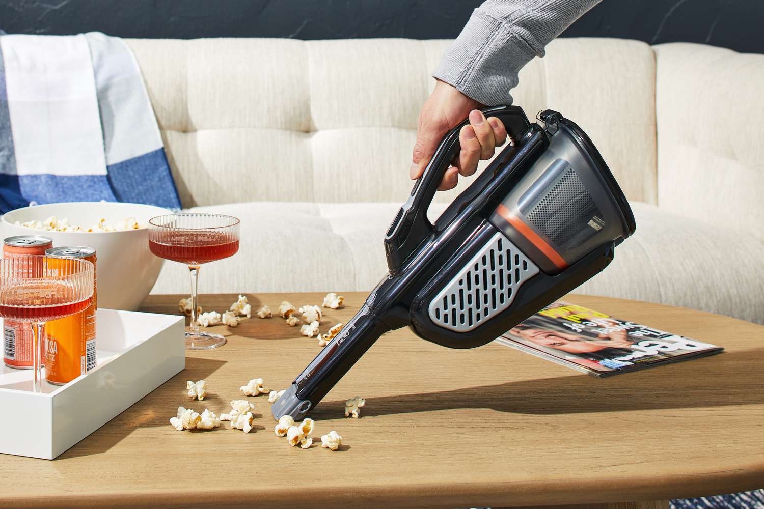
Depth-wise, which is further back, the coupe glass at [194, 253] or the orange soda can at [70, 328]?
the coupe glass
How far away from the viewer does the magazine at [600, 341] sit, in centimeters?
approx. 140.6 centimeters
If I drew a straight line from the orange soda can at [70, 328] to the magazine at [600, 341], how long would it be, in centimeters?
approx. 62.7 centimeters
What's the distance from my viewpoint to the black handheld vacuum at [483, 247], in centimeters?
approx. 117.5 centimeters
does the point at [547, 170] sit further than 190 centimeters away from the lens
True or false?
false
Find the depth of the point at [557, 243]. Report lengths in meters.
approx. 1.158 meters
